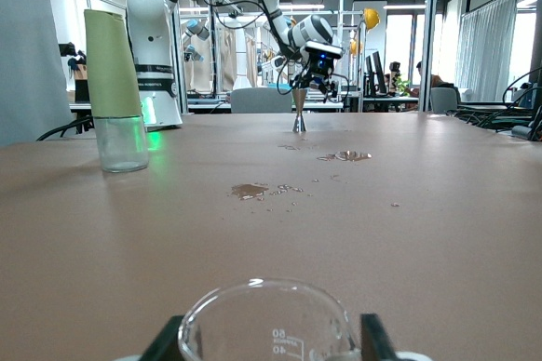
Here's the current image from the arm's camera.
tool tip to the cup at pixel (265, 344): 1.4 centimetres
